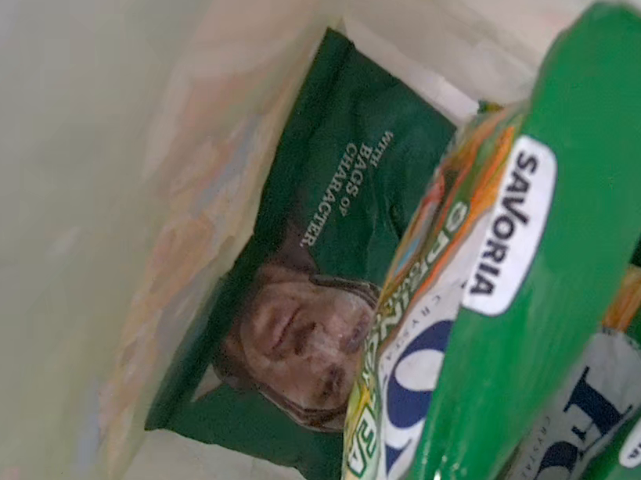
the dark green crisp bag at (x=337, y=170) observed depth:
22.8 cm
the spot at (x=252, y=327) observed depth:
24.9 cm
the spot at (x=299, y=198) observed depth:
23.7 cm
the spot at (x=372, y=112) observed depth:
21.7 cm
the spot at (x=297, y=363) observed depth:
24.3 cm
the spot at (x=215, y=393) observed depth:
25.3 cm
